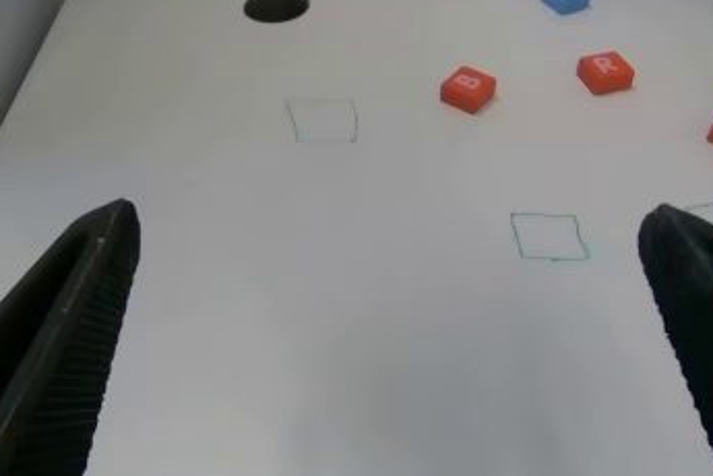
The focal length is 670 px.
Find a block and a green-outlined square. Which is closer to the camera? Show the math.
Block: at (604, 71), depth ≈ 48.9 cm
Green-outlined square: at (548, 241), depth ≈ 40.3 cm
Depths: 40.3 < 48.9
Closer to the camera: green-outlined square
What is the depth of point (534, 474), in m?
0.31
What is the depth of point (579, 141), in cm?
46.3
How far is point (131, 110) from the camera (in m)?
0.51
